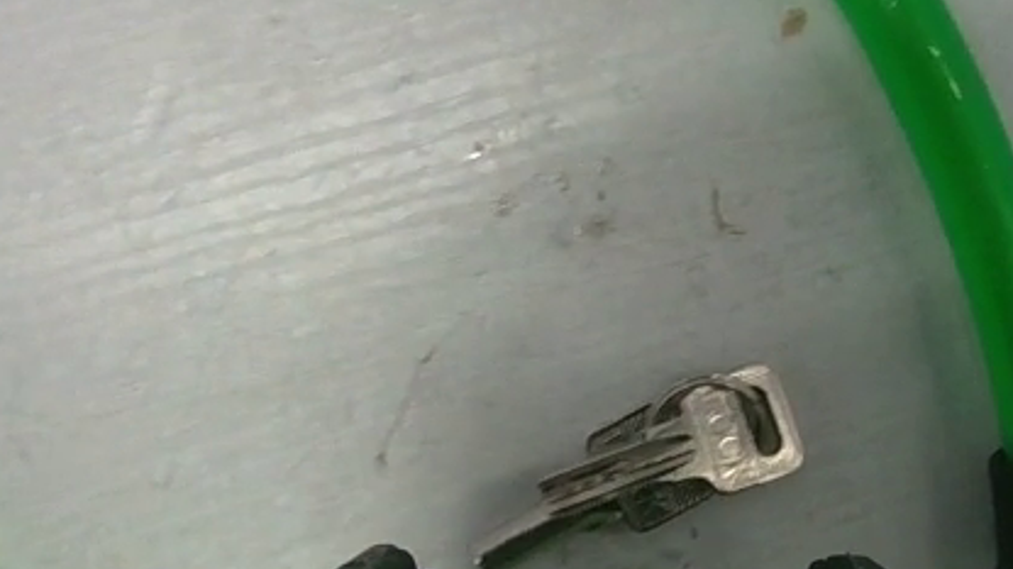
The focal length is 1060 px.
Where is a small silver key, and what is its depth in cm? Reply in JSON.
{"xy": [704, 445], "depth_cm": 16.6}
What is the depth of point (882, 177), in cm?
16.0
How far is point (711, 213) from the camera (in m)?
0.161
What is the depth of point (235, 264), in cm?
16.2
